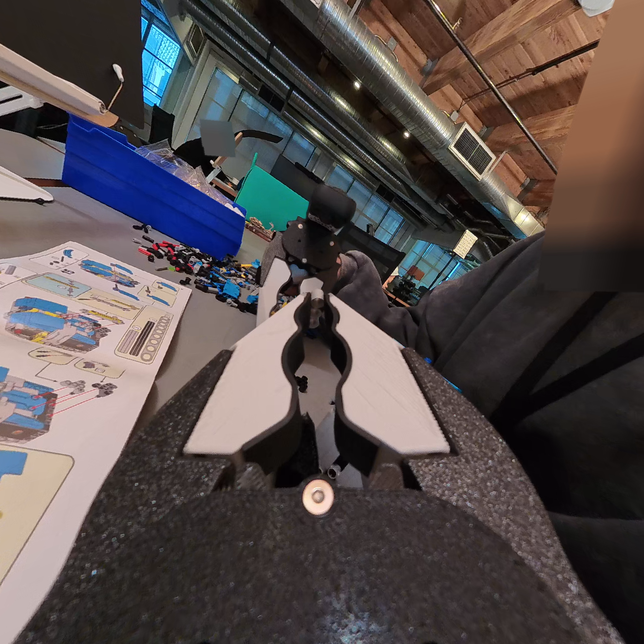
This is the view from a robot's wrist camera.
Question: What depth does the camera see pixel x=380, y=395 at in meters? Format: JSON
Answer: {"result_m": 0.077}

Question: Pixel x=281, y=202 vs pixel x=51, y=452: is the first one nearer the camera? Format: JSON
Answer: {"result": false}

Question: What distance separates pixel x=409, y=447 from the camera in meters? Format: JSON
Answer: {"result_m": 0.064}

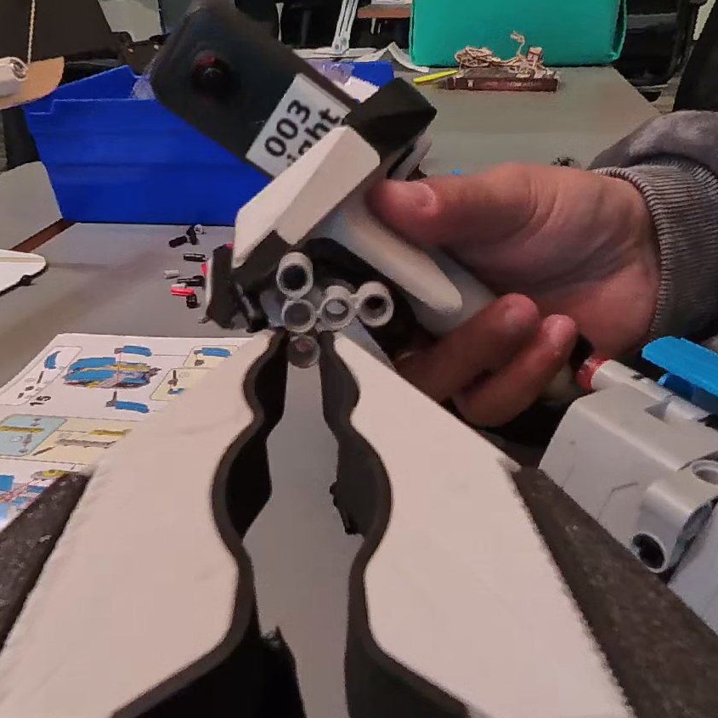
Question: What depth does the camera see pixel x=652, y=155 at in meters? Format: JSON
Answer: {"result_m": 0.314}

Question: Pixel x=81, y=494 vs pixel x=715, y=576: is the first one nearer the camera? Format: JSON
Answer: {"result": true}

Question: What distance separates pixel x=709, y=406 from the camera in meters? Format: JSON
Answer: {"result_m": 0.139}

